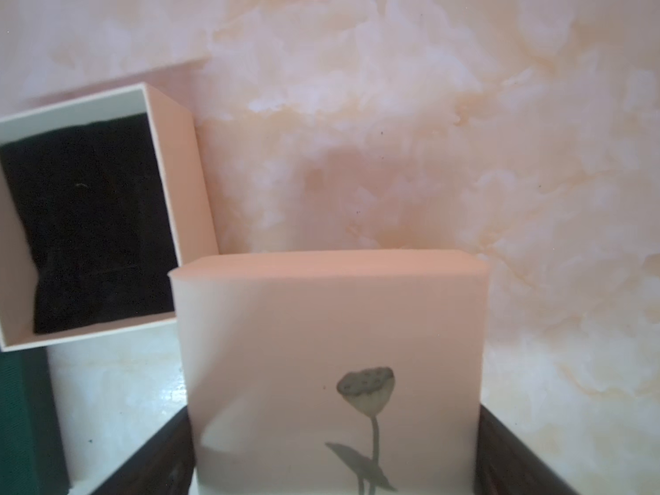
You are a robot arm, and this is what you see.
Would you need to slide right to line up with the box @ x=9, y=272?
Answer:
no
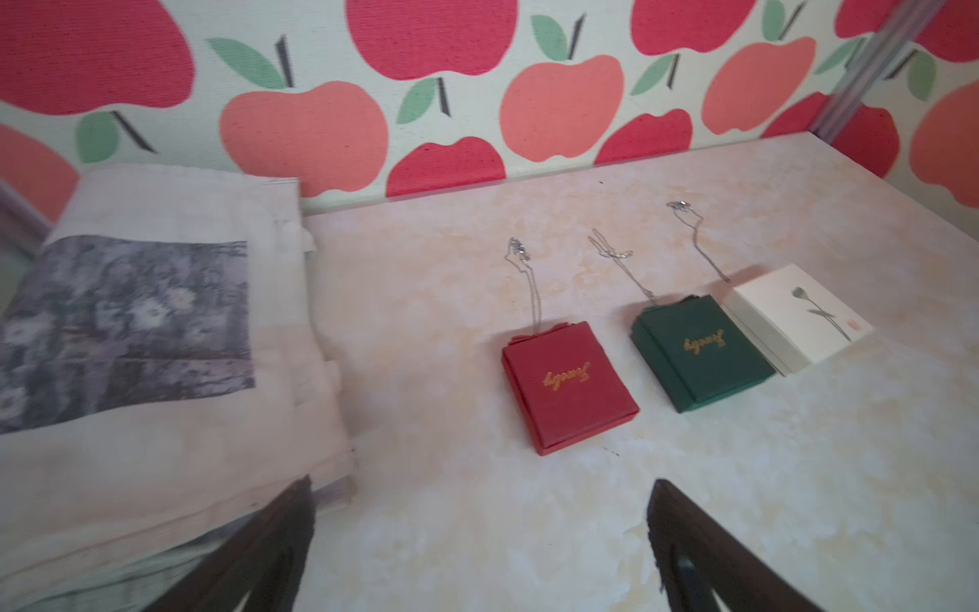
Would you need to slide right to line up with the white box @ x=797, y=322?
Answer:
yes
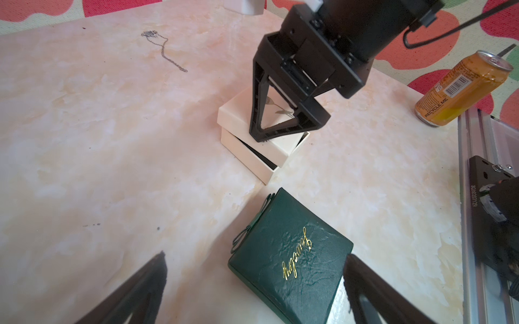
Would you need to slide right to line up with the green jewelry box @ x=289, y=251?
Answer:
yes
